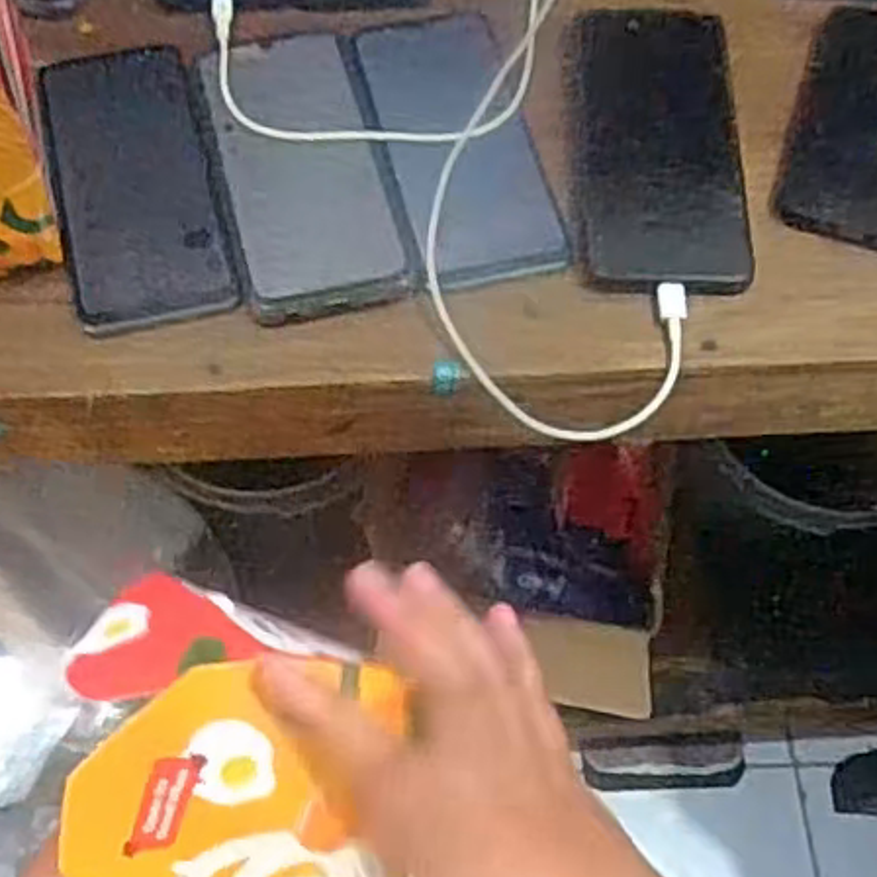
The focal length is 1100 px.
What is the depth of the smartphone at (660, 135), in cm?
53.8
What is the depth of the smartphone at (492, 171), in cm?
53.8
